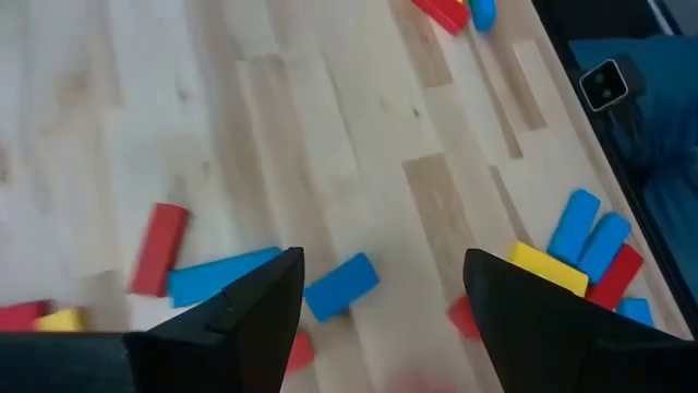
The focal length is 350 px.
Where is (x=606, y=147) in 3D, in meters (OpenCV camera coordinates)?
(0.285, -0.058, 0.391)

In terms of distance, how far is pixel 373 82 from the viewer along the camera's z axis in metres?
0.372

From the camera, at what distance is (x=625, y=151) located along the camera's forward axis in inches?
15.26

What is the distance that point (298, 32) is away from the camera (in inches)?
14.75

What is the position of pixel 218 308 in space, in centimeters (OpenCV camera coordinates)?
(-2.5, 2.0, 6.6)

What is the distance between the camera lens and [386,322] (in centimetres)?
31.2

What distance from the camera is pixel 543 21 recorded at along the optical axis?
0.429 meters

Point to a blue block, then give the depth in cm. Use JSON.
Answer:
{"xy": [340, 286], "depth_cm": 28.6}

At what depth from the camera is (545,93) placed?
0.400 metres

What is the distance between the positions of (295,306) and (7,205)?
0.338 metres

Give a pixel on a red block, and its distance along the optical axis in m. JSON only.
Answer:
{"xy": [160, 248], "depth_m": 0.287}

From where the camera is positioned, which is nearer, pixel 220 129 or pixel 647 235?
pixel 220 129

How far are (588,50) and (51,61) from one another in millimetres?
564

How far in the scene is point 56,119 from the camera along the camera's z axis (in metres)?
0.314

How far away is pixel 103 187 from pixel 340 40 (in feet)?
0.889

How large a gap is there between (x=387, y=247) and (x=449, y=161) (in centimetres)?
11.2

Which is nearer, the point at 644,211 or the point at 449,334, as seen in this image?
the point at 449,334

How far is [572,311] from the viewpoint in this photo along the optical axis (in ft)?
0.213

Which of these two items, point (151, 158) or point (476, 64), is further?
point (476, 64)
